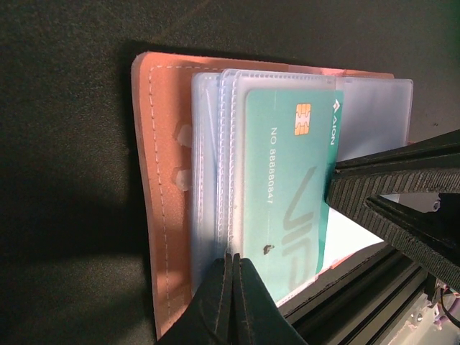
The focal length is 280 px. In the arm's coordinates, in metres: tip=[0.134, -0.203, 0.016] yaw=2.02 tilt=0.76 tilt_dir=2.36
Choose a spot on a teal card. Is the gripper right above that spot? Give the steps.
Teal card: pixel (291, 125)
Where the gripper would land: (214, 260)
Gap right in the picture ~ 0.023 m
Gap up in the picture ~ 0.049 m
Picture right, in the arm's axes = (cos(yaw), sin(yaw)) = (cos(2.02), sin(2.02)) = (-0.434, 0.901)
Picture up, in the arm's axes = (-sin(yaw), cos(yaw)) = (-0.901, -0.434)
Move = gap right * picture right + gap up * picture up = 0.023 * (-0.434, 0.901) + 0.049 * (-0.901, -0.434) = (-0.054, -0.001) m
Target = tip + move = (0.134, -0.203) + (-0.054, -0.001) = (0.080, -0.204) m
Length of the move = sqrt((-0.054)**2 + (-0.001)**2) = 0.054 m
Lined up (within 0.02 m)? 0.054 >= 0.02, so no
